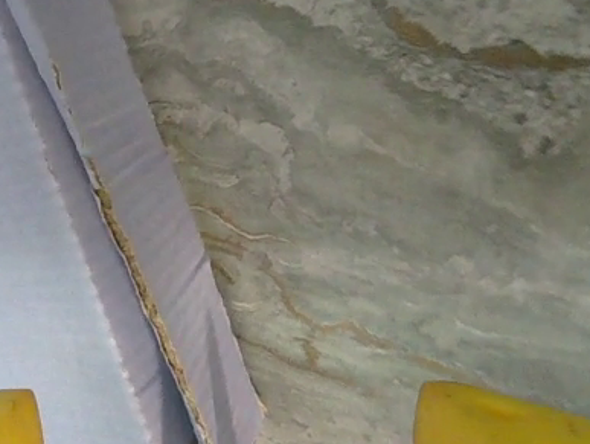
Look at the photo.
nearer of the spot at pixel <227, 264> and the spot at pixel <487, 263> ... the spot at pixel <487, 263>
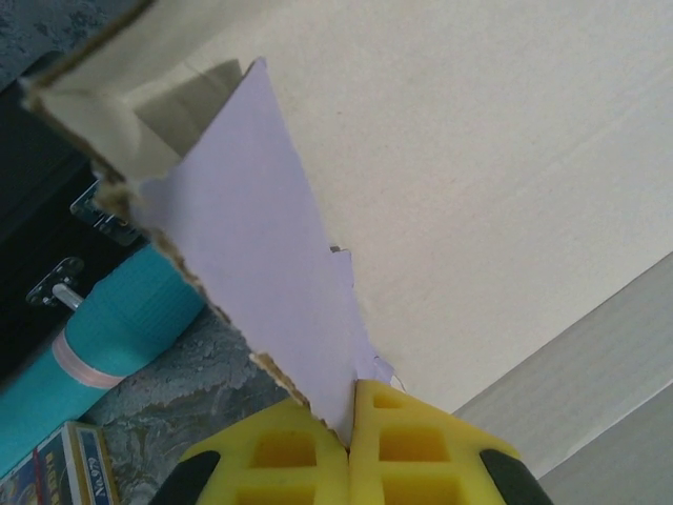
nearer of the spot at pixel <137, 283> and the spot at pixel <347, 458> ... the spot at pixel <347, 458>
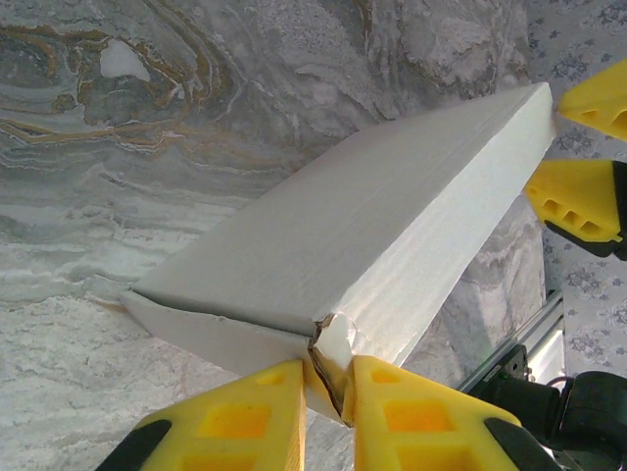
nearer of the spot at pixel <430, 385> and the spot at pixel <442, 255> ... the spot at pixel <430, 385>
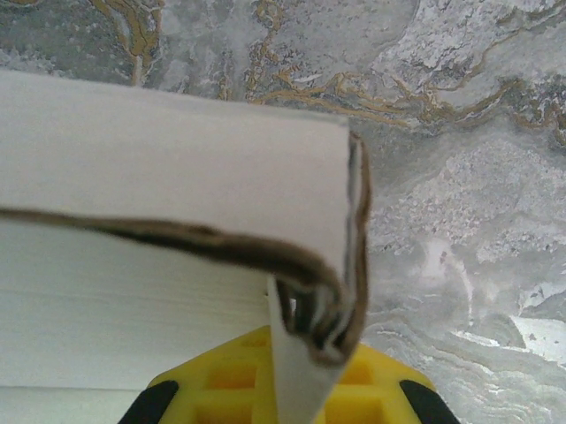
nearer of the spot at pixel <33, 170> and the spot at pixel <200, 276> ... the spot at pixel <33, 170>
